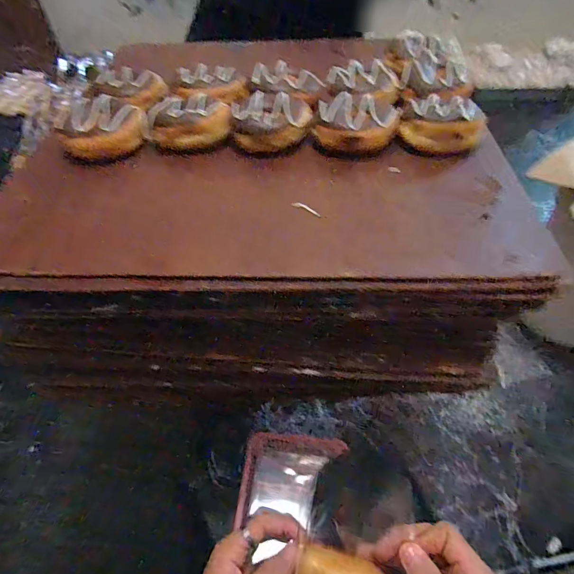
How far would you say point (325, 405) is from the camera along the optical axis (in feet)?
2.714

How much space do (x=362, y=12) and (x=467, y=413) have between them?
1.943m

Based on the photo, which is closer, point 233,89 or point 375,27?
point 233,89

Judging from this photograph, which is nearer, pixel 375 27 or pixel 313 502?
pixel 313 502

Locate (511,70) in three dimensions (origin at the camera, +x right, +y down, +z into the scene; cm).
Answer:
(107.5, -103.6, 180.1)

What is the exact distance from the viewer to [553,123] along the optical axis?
67.12 inches

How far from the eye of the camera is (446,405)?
0.839 m

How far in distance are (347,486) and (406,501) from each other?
4.64 inches

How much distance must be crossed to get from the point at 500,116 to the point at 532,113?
0.135 m

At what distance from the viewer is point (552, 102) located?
1701 mm

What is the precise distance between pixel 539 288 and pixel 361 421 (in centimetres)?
56.5

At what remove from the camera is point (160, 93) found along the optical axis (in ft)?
1.724

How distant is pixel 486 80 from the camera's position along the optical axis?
1803 millimetres

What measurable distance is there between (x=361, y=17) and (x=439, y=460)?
2.029 m

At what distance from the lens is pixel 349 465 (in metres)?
0.787

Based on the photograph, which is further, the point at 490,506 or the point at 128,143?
the point at 490,506

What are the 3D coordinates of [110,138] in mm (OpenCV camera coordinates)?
(-211, -177, 450)

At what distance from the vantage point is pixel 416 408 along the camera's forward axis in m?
0.832

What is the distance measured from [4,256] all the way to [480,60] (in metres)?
2.109

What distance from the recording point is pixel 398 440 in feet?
2.627

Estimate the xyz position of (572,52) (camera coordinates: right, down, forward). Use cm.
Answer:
(137.0, -112.5, 180.5)

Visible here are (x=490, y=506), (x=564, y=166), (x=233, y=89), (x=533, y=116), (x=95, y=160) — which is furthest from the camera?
(x=533, y=116)

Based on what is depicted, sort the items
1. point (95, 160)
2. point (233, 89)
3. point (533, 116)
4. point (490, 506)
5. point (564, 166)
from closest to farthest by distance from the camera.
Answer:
point (95, 160) < point (233, 89) < point (490, 506) < point (564, 166) < point (533, 116)
